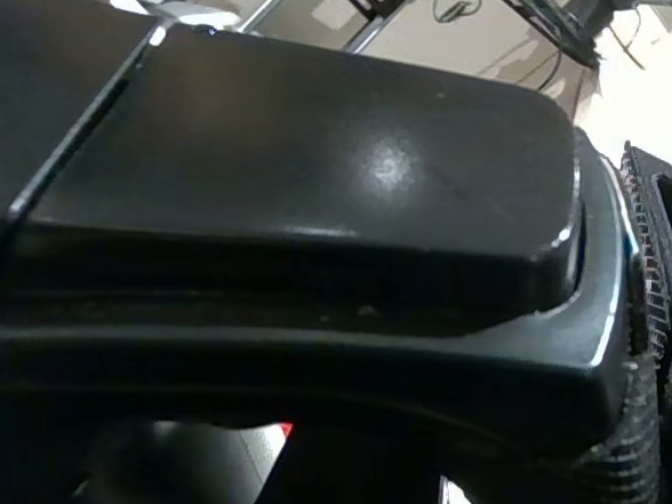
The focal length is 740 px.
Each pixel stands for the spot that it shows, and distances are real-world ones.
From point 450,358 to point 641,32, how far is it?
1.77 m

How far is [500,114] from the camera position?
0.07 meters

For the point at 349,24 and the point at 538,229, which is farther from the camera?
the point at 349,24

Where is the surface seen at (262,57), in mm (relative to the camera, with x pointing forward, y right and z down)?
(78, -7, -20)

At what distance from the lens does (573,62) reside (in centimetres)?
126.2

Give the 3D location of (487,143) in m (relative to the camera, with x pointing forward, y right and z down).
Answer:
(0.070, 0.014, -0.010)

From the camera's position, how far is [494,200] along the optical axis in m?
0.06

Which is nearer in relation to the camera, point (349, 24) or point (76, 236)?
point (76, 236)

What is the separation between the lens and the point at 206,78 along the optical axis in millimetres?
74

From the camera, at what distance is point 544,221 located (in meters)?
0.06

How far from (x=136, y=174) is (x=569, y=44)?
1.28m

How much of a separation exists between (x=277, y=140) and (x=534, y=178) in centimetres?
2.3

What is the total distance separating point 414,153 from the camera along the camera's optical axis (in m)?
0.07

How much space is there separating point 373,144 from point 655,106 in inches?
58.87

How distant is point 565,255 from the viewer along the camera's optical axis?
0.200ft

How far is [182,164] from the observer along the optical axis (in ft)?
0.21

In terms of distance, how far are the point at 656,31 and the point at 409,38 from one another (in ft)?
2.22

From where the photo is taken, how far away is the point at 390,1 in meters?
1.19

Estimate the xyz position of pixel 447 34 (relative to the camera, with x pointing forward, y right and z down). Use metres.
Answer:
(1.476, 0.224, -0.438)

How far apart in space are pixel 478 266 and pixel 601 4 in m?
1.31
